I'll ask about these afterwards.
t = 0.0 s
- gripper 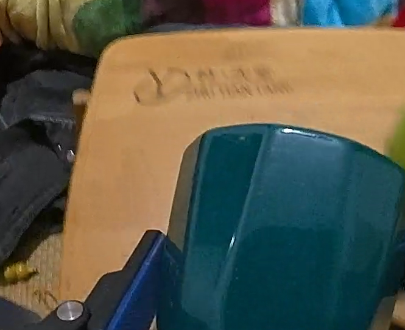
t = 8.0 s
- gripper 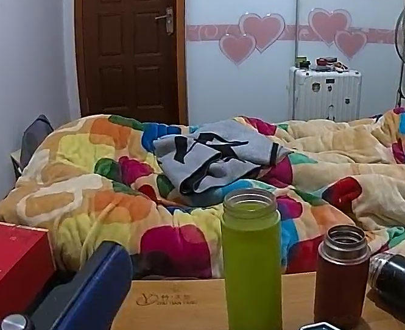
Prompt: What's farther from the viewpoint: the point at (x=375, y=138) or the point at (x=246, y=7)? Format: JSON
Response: {"answer": "point at (x=246, y=7)"}

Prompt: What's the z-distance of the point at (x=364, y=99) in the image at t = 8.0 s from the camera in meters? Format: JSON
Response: {"answer_m": 2.343}

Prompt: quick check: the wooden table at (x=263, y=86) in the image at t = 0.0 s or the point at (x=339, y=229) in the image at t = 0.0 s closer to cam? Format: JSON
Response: {"answer": "point at (x=339, y=229) in the image at t = 0.0 s"}

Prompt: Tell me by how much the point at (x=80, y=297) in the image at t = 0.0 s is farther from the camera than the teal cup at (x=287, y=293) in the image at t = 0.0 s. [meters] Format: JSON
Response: {"answer_m": 0.070}

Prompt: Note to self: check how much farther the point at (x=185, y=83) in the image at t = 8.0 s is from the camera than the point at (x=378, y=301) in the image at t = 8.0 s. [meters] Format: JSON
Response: {"answer_m": 1.915}

